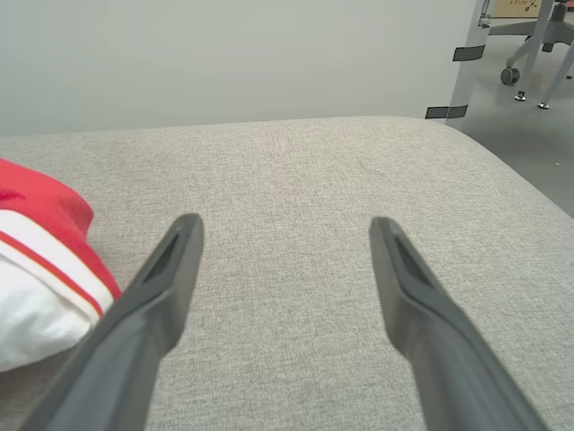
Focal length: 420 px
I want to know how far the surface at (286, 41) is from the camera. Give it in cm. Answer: The surface at (286, 41) is at a depth of 58.0 centimetres.
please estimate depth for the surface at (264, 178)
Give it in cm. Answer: Along the camera's viewing axis, the surface at (264, 178) is 34.7 centimetres out.
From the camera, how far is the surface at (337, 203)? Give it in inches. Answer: In this image, the depth of the surface at (337, 203) is roughly 12.7 inches.
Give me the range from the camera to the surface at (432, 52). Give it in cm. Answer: The surface at (432, 52) lies at roughly 61.4 centimetres from the camera.
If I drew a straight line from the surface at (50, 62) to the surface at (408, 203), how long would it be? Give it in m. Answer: The direct distance between the surface at (50, 62) and the surface at (408, 203) works out to 0.519 metres.
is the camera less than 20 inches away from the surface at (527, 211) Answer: yes
